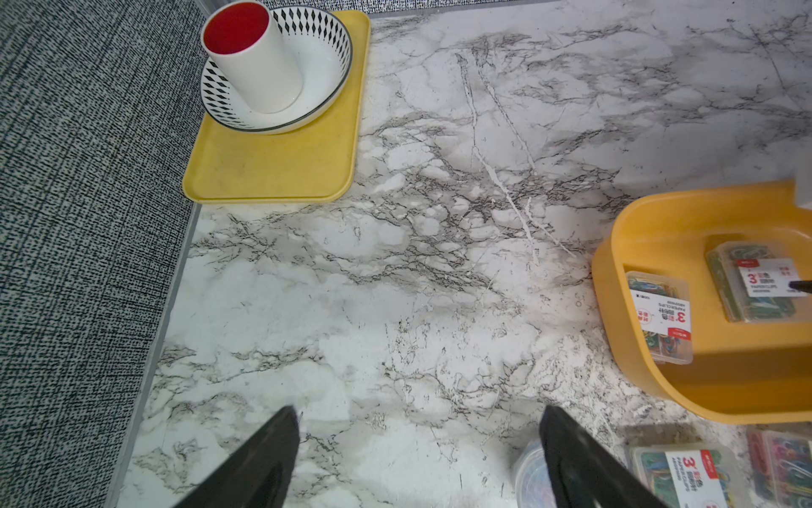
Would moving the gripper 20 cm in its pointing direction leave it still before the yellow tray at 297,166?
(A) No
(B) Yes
B
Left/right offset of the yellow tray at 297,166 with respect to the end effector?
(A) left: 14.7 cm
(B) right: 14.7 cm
A
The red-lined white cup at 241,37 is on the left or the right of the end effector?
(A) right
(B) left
B
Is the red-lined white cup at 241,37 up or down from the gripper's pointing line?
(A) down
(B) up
B
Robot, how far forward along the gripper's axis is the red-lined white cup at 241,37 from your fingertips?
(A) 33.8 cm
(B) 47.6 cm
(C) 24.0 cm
A
